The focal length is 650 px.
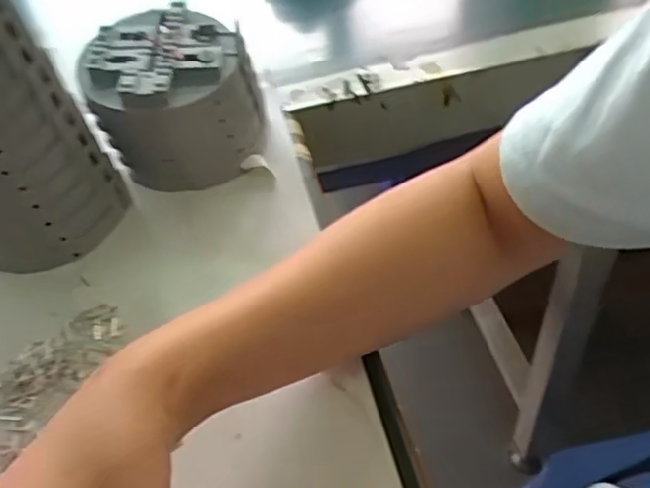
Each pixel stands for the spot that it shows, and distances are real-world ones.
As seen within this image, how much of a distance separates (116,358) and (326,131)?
1.068 ft

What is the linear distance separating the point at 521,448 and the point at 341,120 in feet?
2.395

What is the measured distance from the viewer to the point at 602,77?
0.842 ft

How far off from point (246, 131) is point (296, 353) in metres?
0.208

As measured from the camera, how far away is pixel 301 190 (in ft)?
1.451

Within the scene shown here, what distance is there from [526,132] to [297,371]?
146 mm

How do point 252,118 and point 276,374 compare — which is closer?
point 276,374

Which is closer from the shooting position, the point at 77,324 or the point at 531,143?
the point at 531,143

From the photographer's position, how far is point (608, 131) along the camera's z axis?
0.251 m

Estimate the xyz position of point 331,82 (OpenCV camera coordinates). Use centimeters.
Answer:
(0.5, -12.5, 50.8)

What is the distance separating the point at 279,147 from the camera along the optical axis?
0.457 m

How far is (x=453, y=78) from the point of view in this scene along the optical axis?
1.670ft

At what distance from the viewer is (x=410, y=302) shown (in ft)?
1.029

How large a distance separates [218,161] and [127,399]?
242mm

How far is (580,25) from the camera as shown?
20.62 inches

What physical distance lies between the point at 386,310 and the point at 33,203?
21.5 cm

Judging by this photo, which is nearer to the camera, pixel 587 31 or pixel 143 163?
pixel 143 163

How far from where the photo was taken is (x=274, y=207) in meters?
0.437

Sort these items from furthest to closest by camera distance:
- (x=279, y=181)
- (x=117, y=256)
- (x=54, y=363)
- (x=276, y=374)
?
(x=279, y=181)
(x=117, y=256)
(x=54, y=363)
(x=276, y=374)

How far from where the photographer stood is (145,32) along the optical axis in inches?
16.73

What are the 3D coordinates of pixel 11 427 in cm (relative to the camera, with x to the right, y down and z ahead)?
(-15.9, 9.3, 31.7)

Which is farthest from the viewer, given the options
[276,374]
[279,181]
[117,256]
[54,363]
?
[279,181]

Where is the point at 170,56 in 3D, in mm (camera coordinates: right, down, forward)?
(-96, -116, 400)
